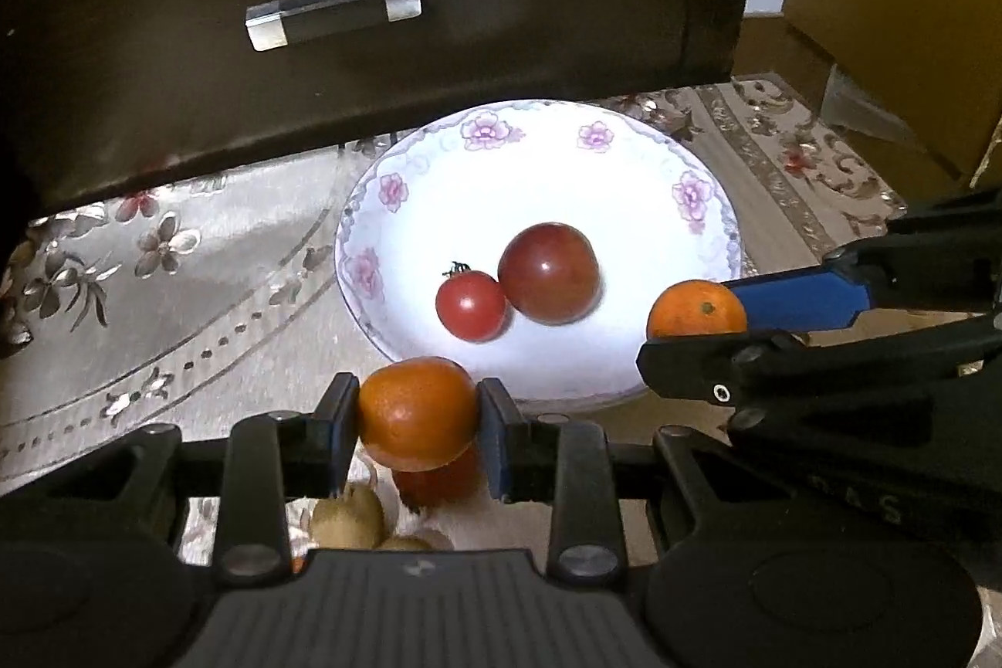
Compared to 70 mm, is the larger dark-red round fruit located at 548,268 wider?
no
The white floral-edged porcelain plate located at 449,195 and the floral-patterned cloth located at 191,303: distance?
14.3 cm
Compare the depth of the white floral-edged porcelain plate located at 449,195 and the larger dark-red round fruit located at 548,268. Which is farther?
the white floral-edged porcelain plate
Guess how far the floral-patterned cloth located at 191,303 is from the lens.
27.6 cm
